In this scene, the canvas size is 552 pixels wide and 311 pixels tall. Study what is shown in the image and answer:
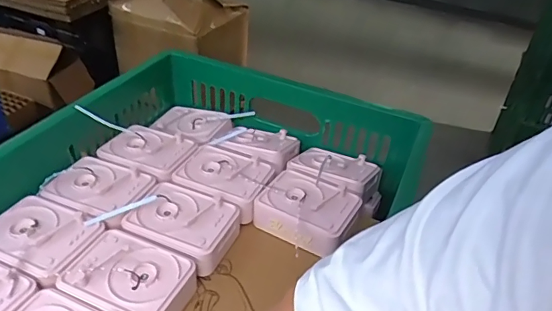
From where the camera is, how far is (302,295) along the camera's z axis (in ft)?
0.99

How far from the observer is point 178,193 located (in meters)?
0.61

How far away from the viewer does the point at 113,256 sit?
1.657 feet

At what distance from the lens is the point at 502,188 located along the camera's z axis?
0.23 m

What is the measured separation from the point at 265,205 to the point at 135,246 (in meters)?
0.17

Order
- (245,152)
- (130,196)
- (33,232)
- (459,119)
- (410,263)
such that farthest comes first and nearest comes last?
(459,119), (245,152), (130,196), (33,232), (410,263)

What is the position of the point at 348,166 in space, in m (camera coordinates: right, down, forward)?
(0.109, 0.017, 0.688)

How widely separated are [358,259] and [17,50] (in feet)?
6.62

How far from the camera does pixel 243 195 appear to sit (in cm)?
61.5

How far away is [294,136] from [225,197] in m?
0.22

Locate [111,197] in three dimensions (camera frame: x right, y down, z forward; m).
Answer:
(-0.213, 0.054, 0.592)

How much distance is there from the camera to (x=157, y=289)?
486 mm

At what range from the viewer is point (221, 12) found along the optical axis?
1844 millimetres

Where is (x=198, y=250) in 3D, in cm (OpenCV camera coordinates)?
(-9.1, 11.1, 53.6)

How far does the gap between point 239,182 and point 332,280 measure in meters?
0.35

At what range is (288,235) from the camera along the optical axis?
599mm

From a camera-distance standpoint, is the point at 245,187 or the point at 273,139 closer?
the point at 245,187

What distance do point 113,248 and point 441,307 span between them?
39.1 cm

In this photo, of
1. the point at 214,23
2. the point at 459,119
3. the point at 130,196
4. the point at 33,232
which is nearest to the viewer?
the point at 33,232

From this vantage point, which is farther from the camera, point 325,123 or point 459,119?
point 459,119

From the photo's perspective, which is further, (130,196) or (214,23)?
(214,23)

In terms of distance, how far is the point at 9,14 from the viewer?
6.152 feet

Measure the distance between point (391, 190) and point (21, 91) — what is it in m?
1.61
